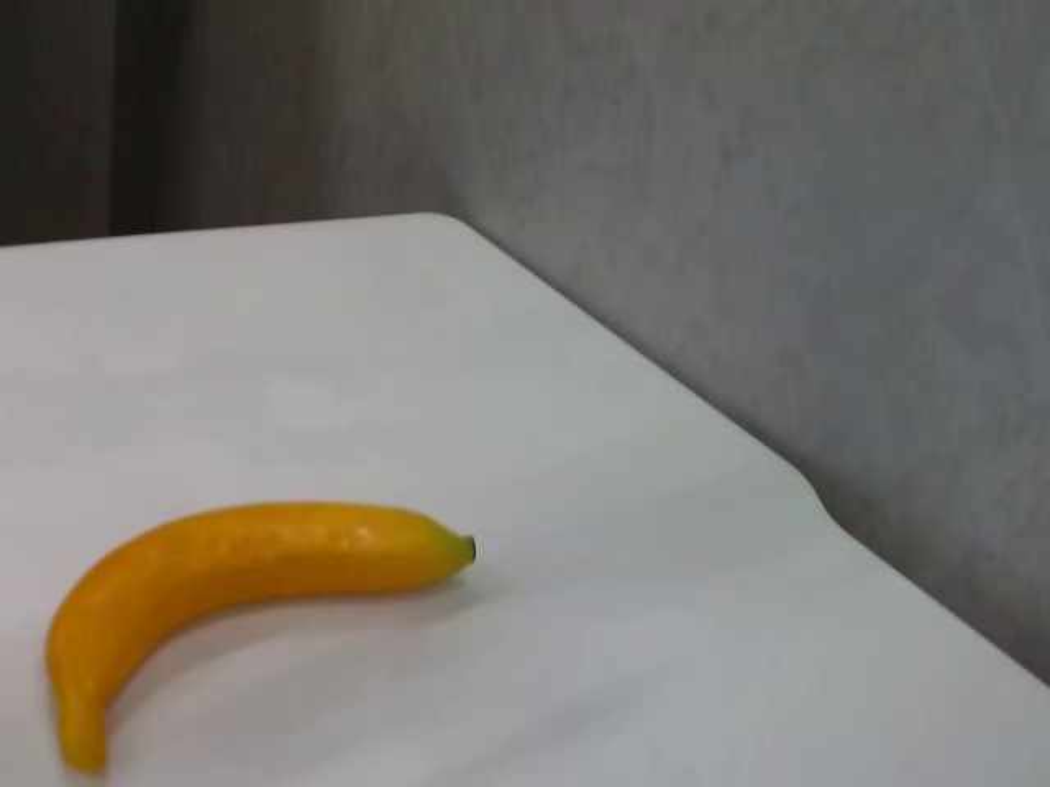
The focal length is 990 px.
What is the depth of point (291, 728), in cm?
38.8
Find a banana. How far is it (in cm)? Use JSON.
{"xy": [202, 564], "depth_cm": 41.2}
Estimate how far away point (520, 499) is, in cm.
54.5
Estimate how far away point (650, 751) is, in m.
0.421
